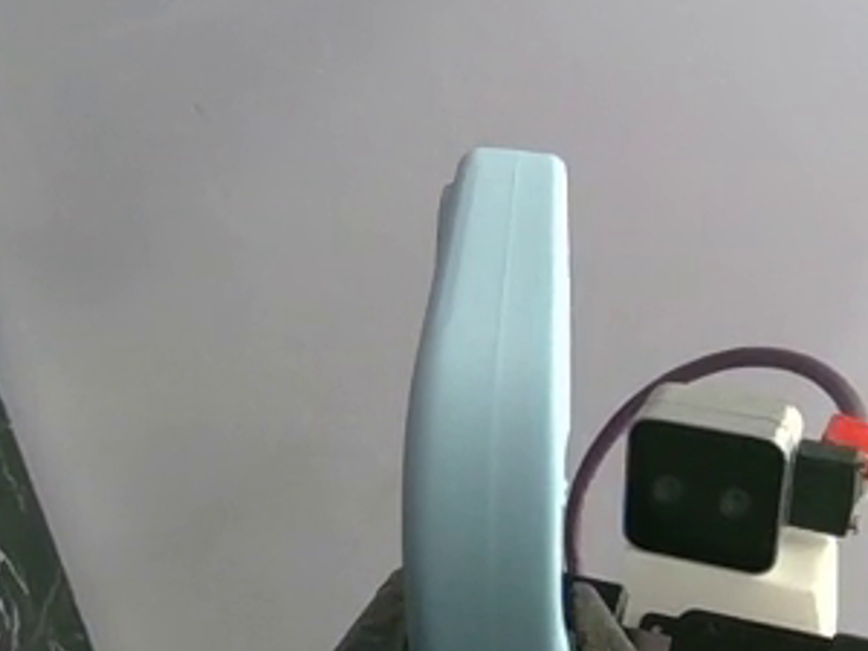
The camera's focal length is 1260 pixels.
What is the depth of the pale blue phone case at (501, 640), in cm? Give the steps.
Actual span ≈ 1.2 cm
Edges: (409, 640), (568, 640)
Span in the image = 568 − 409 = 159 px
Depth = focal length × actual span / span in the image = 1260 × 1.2 / 159 = 9.5 cm
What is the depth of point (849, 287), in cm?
72.9
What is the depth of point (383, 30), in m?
0.715
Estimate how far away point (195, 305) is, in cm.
75.2
